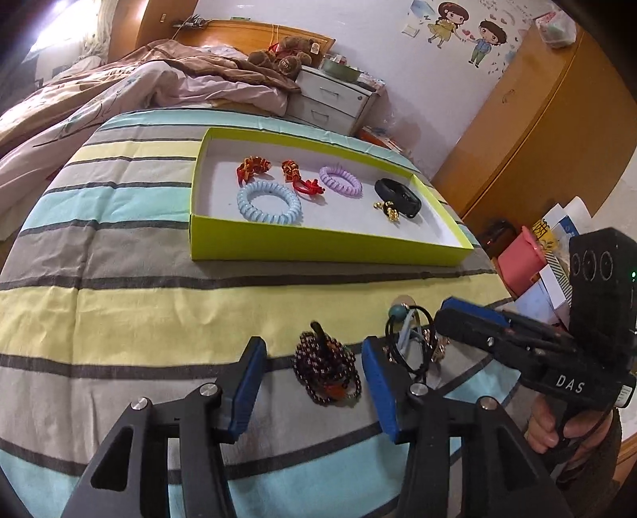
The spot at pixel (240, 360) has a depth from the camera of 9.8 cm.
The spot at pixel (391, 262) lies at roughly 20.5 cm from the camera.
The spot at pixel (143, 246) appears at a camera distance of 12.7 cm.
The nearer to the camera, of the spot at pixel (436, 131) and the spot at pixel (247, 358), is the spot at pixel (247, 358).
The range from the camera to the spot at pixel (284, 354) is 12.7 cm.
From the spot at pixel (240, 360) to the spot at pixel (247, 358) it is 0.3 cm.
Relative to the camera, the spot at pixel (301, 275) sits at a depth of 16.5 cm.
